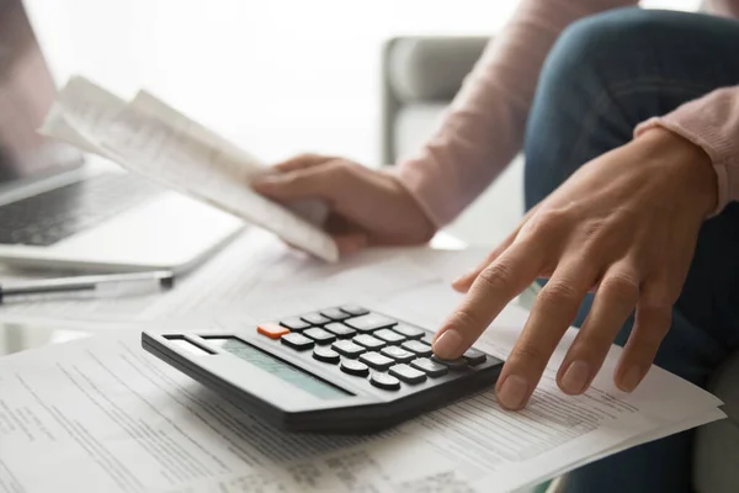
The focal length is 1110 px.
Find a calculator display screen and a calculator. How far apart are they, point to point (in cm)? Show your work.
Calculator display screen: at (278, 367), depth ≈ 45.1 cm
Calculator: at (327, 369), depth ≈ 45.2 cm
Gap in the image plane ≈ 1.9 cm
Depth gap = 45.2 − 45.1 = 0.1 cm
Total distance = √(gap in the image plane² + depth gap²) = √(1.9² + 0.1²) = 1.9 cm
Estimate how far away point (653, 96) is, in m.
0.576
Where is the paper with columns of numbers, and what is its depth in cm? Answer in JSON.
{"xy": [181, 158], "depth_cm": 62.1}
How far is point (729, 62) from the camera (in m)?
0.570
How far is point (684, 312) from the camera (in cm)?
54.4
